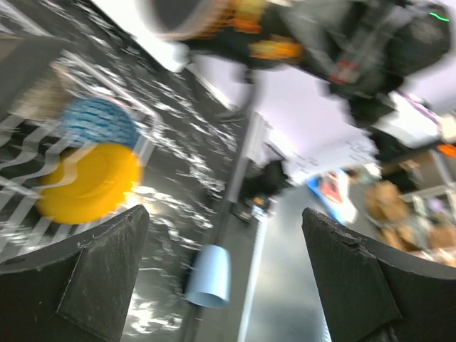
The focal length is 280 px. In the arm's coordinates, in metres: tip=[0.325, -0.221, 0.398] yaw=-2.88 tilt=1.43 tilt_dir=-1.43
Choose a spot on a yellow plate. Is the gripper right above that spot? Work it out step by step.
Yellow plate: at (108, 169)
Where the gripper would land: (45, 282)
Offset right in the picture ≈ 0.014 m
Offset up in the picture ≈ 0.147 m
Picture right, in the arm's axes = (cos(yaw), sin(yaw)) = (cos(-2.88), sin(-2.88)) = (-0.966, -0.259)
Picture up, in the arm's axes = (-sin(yaw), cos(yaw)) = (0.259, -0.966)
Move = offset right * picture right + offset up * picture up = 0.014 * (-0.966, -0.259) + 0.147 * (0.259, -0.966) = (0.025, -0.146) m
New position = tip + move = (0.325, -0.221) + (0.025, -0.146) = (0.350, -0.367) m
Length of the move = sqrt(0.025^2 + (-0.146)^2) = 0.148 m
Lined up (within 0.02 m)? 0.148 >= 0.02, so no
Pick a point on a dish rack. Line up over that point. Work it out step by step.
Dish rack: at (33, 142)
Where the gripper would land: (45, 282)
Offset right in the picture ≈ -0.080 m
Offset up in the picture ≈ 0.204 m
Picture right, in the arm's axes = (cos(yaw), sin(yaw)) = (cos(-2.88), sin(-2.88)) = (-0.966, -0.259)
Picture up, in the arm's axes = (-sin(yaw), cos(yaw)) = (0.259, -0.966)
Move = offset right * picture right + offset up * picture up = -0.080 * (-0.966, -0.259) + 0.204 * (0.259, -0.966) = (0.130, -0.176) m
New position = tip + move = (0.325, -0.221) + (0.130, -0.176) = (0.455, -0.397) m
Length of the move = sqrt(0.130^2 + (-0.176)^2) = 0.219 m
Lined up already (within 0.02 m)? 0.219 >= 0.02, so no
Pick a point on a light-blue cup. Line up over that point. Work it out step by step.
Light-blue cup: at (209, 281)
Where the gripper would land: (45, 282)
Offset right in the picture ≈ 0.257 m
Offset up in the picture ≈ 0.023 m
Picture right, in the arm's axes = (cos(yaw), sin(yaw)) = (cos(-2.88), sin(-2.88)) = (-0.966, -0.259)
Picture up, in the arm's axes = (-sin(yaw), cos(yaw)) = (0.259, -0.966)
Move = offset right * picture right + offset up * picture up = 0.257 * (-0.966, -0.259) + 0.023 * (0.259, -0.966) = (-0.242, -0.089) m
New position = tip + move = (0.325, -0.221) + (-0.242, -0.089) = (0.083, -0.310) m
Length of the move = sqrt((-0.242)^2 + (-0.089)^2) = 0.258 m
Lined up already (within 0.02 m)? 0.258 >= 0.02, so no
